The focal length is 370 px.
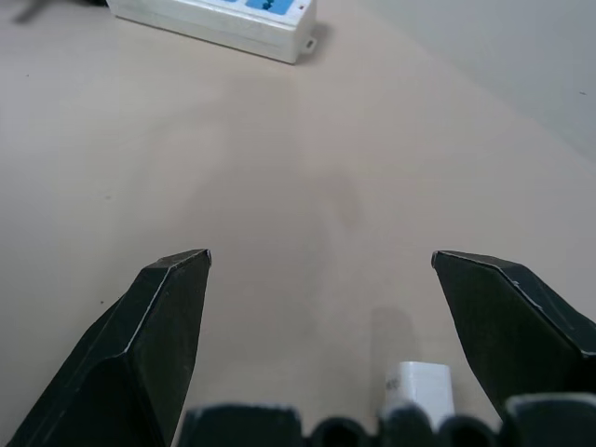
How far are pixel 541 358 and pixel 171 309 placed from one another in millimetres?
68

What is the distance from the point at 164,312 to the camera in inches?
2.70

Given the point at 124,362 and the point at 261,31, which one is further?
the point at 261,31

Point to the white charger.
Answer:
[419,384]

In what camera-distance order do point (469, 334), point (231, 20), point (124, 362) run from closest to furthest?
point (124, 362) < point (469, 334) < point (231, 20)

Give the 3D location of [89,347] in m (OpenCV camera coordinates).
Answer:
(-0.033, 0.020, 0.058)

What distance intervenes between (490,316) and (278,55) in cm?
28.1

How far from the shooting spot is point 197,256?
9.3cm

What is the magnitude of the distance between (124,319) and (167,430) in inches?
0.89

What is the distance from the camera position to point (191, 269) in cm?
8.7

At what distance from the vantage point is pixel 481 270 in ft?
0.260

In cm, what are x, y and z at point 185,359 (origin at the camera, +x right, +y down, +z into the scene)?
(-2.3, 3.0, 7.9)

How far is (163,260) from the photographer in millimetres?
85

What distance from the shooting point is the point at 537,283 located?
7.0cm

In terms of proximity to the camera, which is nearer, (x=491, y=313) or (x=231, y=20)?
(x=491, y=313)

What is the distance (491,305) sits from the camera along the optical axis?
0.250 feet

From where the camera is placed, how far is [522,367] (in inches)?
2.65

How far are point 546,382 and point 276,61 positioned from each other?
0.301m
